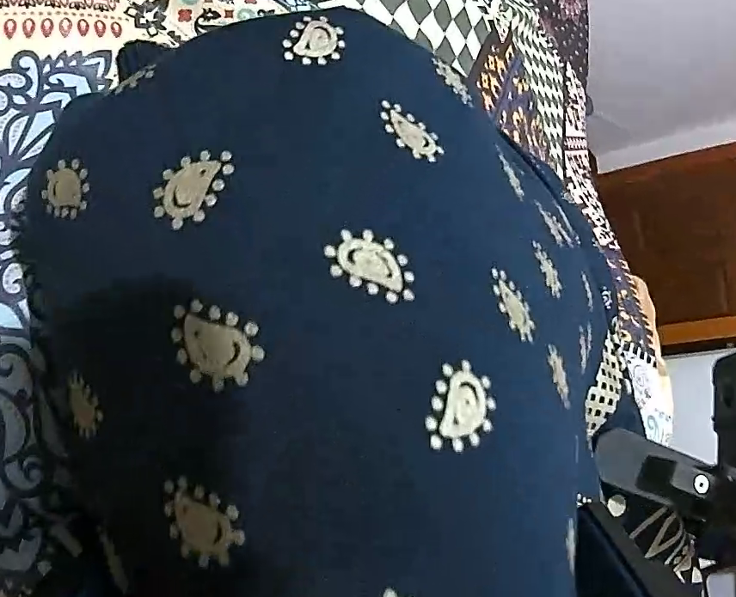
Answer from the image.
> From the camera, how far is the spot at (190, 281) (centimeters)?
6.7 cm
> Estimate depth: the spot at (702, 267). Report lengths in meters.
1.684 m
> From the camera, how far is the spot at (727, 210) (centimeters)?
167.2 cm
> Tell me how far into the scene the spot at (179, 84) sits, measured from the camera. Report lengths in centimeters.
7.9 cm
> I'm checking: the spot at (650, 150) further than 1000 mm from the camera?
Yes
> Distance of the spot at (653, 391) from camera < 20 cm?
No
